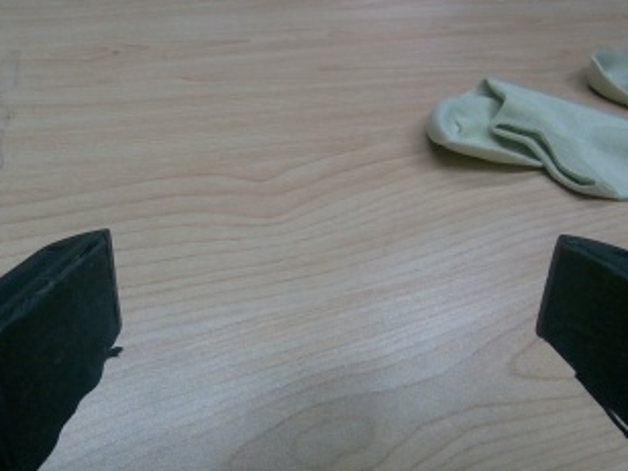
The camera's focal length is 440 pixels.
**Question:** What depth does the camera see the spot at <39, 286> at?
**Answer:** 6.4 cm

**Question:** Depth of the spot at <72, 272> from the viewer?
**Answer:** 7.0 cm

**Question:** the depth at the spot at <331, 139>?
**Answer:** 24.1 cm

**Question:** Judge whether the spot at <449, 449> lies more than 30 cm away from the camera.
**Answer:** nope

